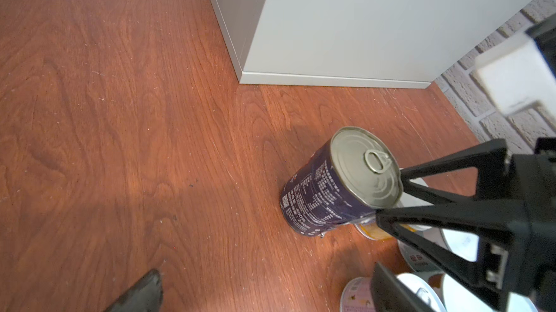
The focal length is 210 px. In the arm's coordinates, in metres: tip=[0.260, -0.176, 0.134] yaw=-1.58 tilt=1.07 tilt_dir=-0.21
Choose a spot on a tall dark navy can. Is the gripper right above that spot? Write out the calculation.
Tall dark navy can: at (347, 183)
Spot straight below the gripper: (218, 292)
Offset right in the picture ~ 0.076 m
Offset up in the picture ~ 0.065 m
Picture right, in the arm's axes = (cos(yaw), sin(yaw)) = (cos(-1.58), sin(-1.58)) = (-0.009, -1.000)
Picture up, in the arm's axes = (-sin(yaw), cos(yaw)) = (1.000, -0.009)
Move = offset right * picture right + offset up * picture up = 0.076 * (-0.009, -1.000) + 0.065 * (1.000, -0.009) = (0.064, -0.077) m
Target = tip + move = (0.260, -0.176) + (0.064, -0.077) = (0.324, -0.253) m
Distance to move = sqrt(0.064**2 + (-0.077)**2) = 0.100 m
Lined up (within 0.02 m)? 0.100 >= 0.02, so no
